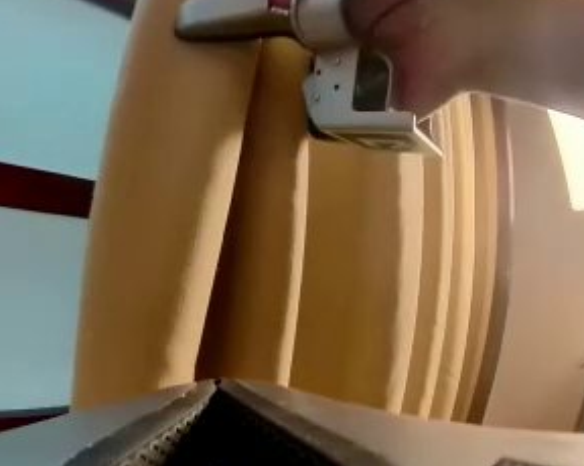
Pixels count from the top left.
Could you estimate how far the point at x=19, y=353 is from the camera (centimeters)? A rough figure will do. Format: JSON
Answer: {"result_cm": 22}
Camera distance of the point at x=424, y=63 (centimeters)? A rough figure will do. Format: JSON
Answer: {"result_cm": 14}
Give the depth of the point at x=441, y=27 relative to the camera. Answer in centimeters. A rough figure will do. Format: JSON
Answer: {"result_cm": 13}
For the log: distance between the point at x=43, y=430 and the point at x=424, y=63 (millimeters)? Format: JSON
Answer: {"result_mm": 210}
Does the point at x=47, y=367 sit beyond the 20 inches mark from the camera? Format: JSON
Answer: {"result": false}
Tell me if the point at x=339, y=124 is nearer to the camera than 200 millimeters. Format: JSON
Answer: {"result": true}
